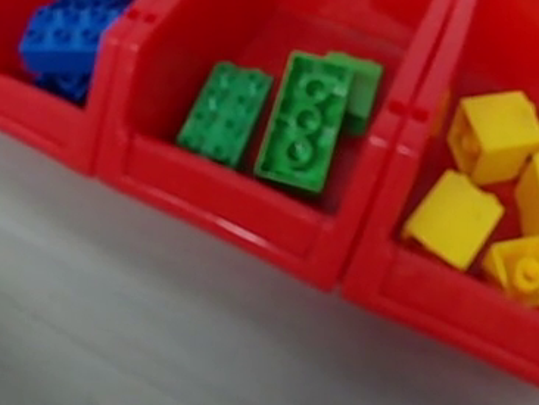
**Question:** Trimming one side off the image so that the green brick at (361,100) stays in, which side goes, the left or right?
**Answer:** left

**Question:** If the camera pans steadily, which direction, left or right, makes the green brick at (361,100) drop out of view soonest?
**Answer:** left

